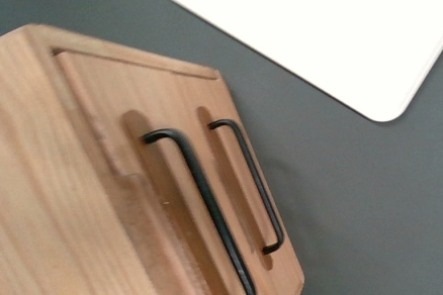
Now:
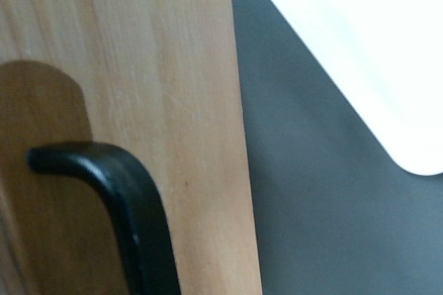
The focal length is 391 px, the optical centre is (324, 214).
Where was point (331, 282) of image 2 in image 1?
[356, 220]
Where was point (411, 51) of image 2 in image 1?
[355, 52]
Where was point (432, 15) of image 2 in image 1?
[360, 30]
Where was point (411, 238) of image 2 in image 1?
[396, 164]
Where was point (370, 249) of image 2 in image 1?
[374, 183]
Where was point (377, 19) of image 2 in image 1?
[330, 42]
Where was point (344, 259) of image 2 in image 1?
[359, 199]
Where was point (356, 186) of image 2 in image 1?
[351, 146]
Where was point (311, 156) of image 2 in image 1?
[315, 139]
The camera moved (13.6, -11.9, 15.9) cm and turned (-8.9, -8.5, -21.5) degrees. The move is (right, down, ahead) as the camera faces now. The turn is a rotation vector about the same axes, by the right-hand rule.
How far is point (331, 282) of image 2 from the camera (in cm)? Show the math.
Match in image 1: (356, 220)
Lens distortion: small
With the camera's turn undone = (356, 220) rotated by (8.9, 8.5, 21.5) degrees = (422, 182)
Shift in y = 182 - 282 = -100 px
Pixels from centre = 182 - 214 = -32 px
Depth = (focal length * move down - pixels from centre * move ahead) / shift = (391 * (-11.9) - (-32) * 15.9) / (-100) = (-4652.9 - (-508.8)) / (-100) = -4144.1 / (-100) = 41.4 cm
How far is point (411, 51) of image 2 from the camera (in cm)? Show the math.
Match in image 1: (355, 52)
Lens distortion: small
With the camera's turn undone = (355, 52) rotated by (8.9, 8.5, 21.5) degrees = (495, 7)
Shift in x = 495 - 411 = 84 px
Pixels from centre = 495 - 324 = 171 px
Depth = (focal length * move right - pixels from centre * move ahead) / shift = (391 * 13.6 - 171 * 15.9) / 84 = (5317.6 - 2718.9) / 84 = 2598.7 / 84 = 30.9 cm
